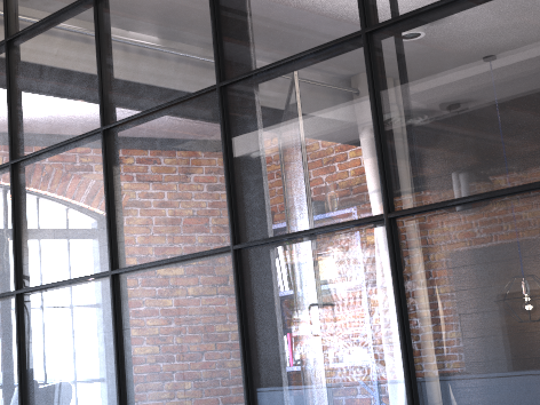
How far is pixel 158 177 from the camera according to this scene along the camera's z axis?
2459mm

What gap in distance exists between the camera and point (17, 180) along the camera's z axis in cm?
287

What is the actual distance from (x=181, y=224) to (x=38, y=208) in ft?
1.94

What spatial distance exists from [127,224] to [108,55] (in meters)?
0.46

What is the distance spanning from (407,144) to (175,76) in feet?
2.30

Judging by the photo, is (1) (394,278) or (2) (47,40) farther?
(2) (47,40)

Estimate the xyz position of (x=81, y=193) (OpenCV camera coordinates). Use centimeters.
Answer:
(-50, -2, 266)

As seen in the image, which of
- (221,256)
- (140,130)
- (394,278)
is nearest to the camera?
(394,278)

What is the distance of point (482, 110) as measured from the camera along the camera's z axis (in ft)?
6.16

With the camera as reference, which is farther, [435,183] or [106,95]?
[106,95]

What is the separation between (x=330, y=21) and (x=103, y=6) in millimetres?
787

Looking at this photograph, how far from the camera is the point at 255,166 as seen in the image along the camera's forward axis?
2244 millimetres

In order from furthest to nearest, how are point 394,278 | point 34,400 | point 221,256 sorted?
1. point 34,400
2. point 221,256
3. point 394,278

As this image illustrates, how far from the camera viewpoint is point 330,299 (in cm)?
208

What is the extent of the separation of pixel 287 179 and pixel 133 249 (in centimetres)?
53

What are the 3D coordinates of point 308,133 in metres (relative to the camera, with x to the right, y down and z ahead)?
(0.08, -0.15, 2.15)

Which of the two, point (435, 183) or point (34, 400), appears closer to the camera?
point (435, 183)

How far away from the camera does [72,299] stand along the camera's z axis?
2.66m

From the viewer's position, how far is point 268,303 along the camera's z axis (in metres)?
2.19

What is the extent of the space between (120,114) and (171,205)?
1.02 ft

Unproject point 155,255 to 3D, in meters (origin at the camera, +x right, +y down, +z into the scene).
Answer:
(-0.28, 0.13, 2.45)

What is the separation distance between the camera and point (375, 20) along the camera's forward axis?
205 centimetres

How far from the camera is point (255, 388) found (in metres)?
2.20
